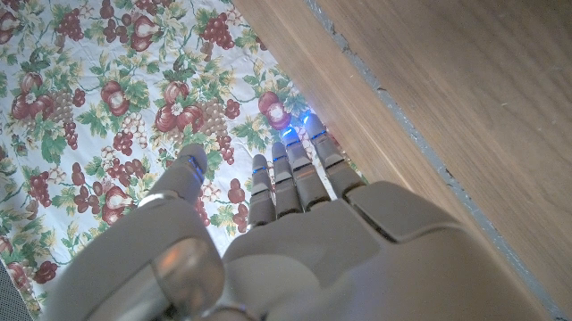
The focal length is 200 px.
3D distance between the spot at (x=267, y=28) and the spot at (x=469, y=50)	376 millimetres
farther item, the spot at (x=312, y=34) vs the spot at (x=407, y=133)	The spot at (x=312, y=34)
the spot at (x=267, y=28) camera depth	414 millimetres
the spot at (x=83, y=241) depth estimate	503 millimetres
the spot at (x=154, y=109) vs the spot at (x=469, y=50) farther	The spot at (x=154, y=109)
camera-to-spot at (x=337, y=124) distance	412 millimetres
spatial distance the spot at (x=337, y=124) to the spot at (x=154, y=109)	458 millimetres
